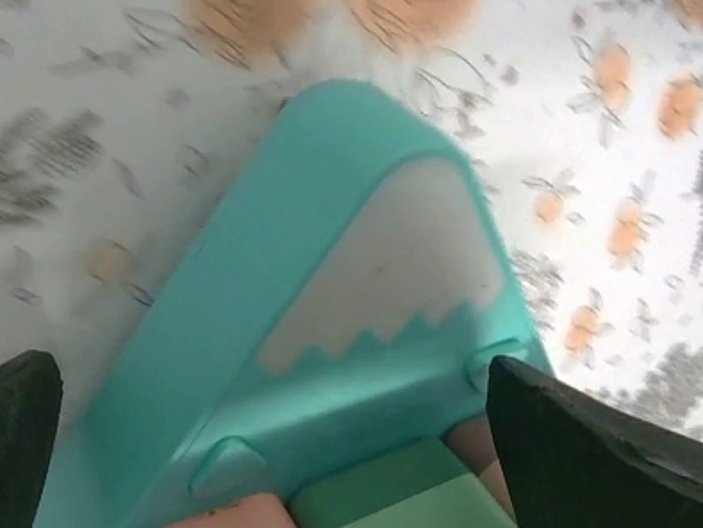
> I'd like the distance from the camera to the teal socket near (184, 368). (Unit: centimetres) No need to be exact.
13 centimetres, roughly.
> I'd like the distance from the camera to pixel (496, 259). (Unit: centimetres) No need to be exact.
14 centimetres, roughly.
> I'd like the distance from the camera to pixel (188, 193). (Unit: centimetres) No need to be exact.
15 centimetres, roughly.
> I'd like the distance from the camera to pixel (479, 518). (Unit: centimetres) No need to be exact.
14 centimetres, roughly.
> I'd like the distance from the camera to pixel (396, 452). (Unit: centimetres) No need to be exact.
15 centimetres, roughly.
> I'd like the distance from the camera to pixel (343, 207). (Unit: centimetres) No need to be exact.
12 centimetres, roughly.
